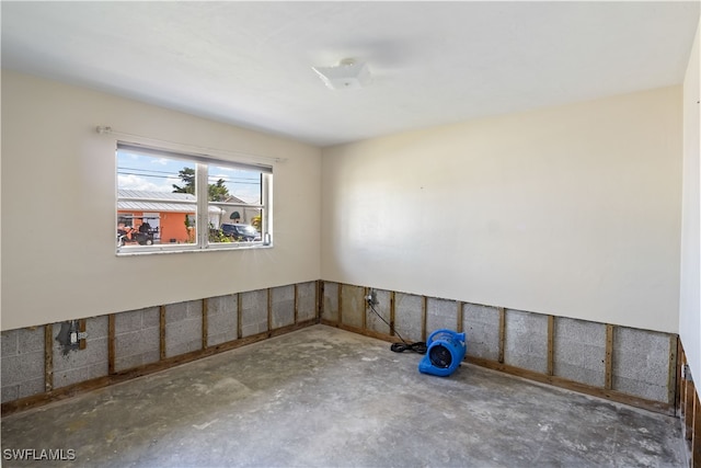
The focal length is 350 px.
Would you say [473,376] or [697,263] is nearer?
[697,263]

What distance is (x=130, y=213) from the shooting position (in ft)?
11.4

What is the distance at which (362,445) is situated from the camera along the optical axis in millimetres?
2451

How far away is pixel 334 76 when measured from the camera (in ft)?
8.00

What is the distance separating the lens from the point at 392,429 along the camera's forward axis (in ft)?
8.71

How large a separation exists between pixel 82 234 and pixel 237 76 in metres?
1.95

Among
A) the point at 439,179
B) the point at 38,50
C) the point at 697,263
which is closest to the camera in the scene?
the point at 697,263

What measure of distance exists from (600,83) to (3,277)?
493 cm

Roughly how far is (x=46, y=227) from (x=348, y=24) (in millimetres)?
2898

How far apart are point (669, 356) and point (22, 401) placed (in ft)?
17.3

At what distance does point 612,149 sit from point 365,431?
124 inches

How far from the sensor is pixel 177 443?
245 centimetres

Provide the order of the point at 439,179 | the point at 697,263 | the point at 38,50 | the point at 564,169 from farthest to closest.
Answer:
1. the point at 439,179
2. the point at 564,169
3. the point at 38,50
4. the point at 697,263

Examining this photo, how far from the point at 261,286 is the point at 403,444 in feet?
9.05

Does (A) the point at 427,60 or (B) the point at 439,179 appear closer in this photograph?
(A) the point at 427,60

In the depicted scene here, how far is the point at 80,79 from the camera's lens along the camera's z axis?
2893mm

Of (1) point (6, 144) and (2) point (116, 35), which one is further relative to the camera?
(1) point (6, 144)

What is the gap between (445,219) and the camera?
4156mm

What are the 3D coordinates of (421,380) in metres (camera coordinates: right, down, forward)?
(0.70, 1.46, 3.51)

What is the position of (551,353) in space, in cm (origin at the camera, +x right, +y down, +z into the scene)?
(196, 117, 345)

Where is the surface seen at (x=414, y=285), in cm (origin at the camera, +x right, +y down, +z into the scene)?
(81, 65, 446)

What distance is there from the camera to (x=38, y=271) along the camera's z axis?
2.89 metres

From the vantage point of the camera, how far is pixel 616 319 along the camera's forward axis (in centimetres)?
312
